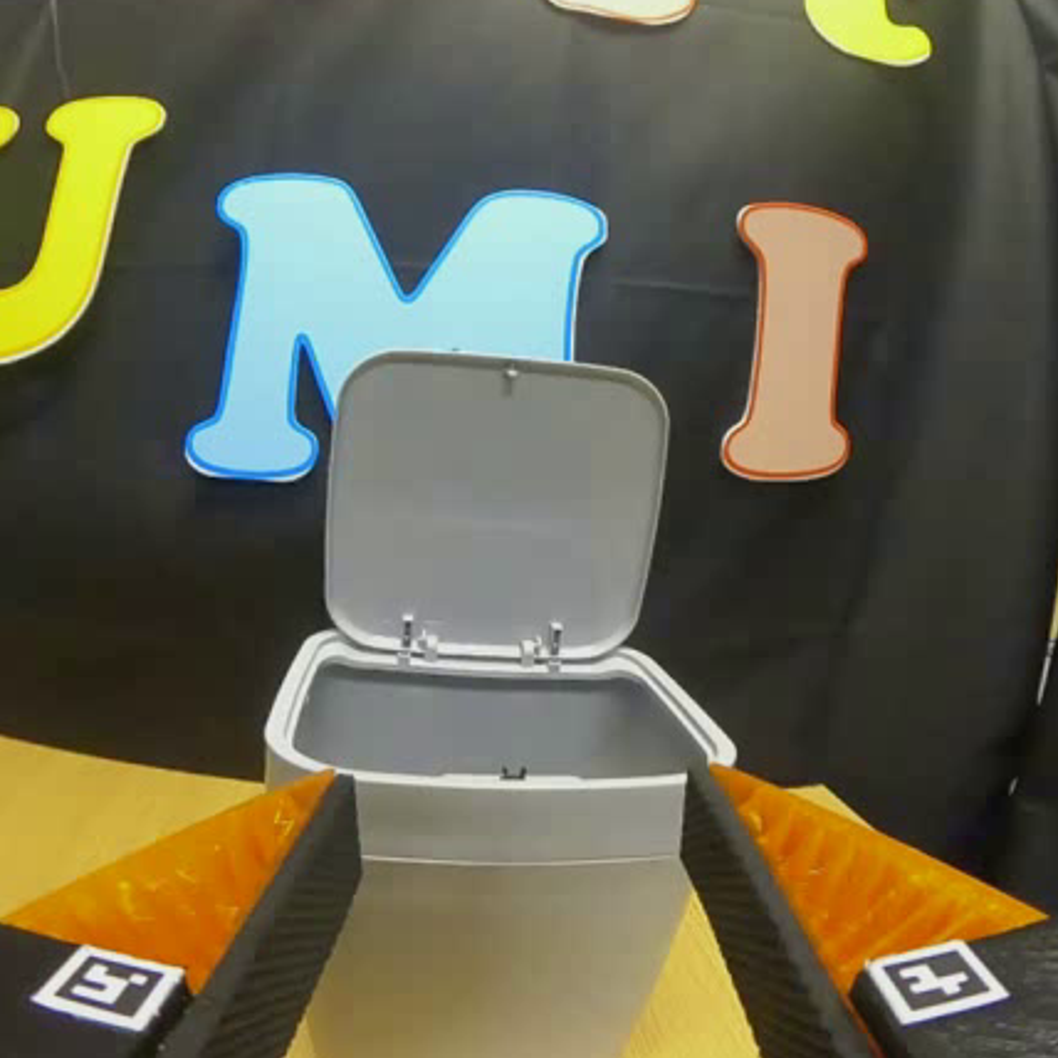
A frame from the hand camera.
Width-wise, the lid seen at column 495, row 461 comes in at 18.6 cm.
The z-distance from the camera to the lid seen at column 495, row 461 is 42.7 cm.
